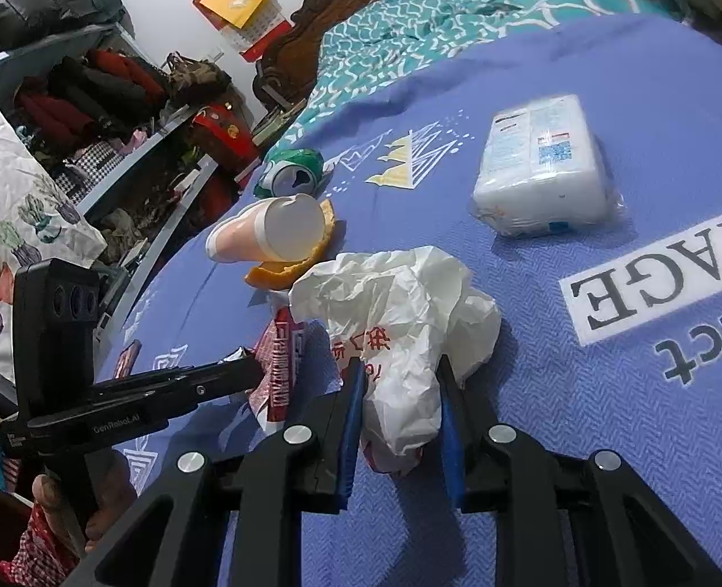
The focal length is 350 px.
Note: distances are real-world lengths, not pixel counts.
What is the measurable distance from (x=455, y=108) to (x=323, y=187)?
17.7 cm

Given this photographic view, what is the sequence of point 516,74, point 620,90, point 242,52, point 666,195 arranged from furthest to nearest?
point 242,52 → point 516,74 → point 620,90 → point 666,195

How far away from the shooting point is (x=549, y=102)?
0.532 ft

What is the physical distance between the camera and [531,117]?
16.3 centimetres

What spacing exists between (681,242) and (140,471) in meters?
0.43

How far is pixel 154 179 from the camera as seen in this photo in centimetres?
155.6

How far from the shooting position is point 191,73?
5.265 feet

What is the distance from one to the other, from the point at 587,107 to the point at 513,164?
136 mm

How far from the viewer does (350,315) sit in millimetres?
125

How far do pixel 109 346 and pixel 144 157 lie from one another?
41.64 inches

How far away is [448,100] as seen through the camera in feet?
1.23

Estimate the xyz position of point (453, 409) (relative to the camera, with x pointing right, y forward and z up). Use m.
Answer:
(0.024, 0.085, -0.030)

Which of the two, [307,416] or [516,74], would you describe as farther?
[516,74]

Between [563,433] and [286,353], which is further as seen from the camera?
[286,353]

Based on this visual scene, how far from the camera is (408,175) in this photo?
28.6 cm

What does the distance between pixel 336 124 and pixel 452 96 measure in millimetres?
192

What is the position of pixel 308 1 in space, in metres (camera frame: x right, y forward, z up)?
(-0.372, 1.547, 1.738)

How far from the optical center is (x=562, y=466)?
0.06 metres

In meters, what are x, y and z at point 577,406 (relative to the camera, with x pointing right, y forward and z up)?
(0.073, 0.099, -0.039)

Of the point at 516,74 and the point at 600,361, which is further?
the point at 516,74

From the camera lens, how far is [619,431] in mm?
84

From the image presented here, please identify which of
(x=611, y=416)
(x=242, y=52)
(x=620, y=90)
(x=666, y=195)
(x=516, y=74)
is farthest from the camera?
(x=242, y=52)

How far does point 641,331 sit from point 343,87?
0.99 metres
